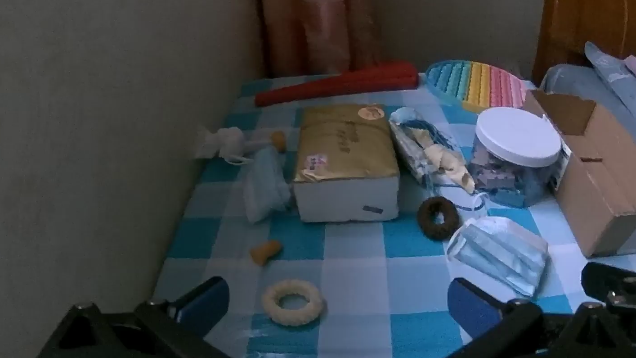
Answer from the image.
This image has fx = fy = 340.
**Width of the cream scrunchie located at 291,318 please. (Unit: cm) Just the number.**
4.5

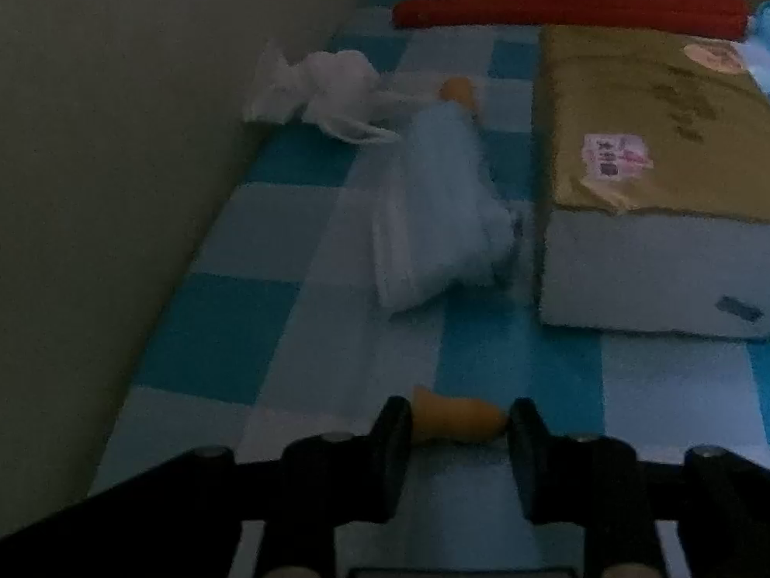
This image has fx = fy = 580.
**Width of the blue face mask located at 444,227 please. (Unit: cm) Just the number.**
4.4

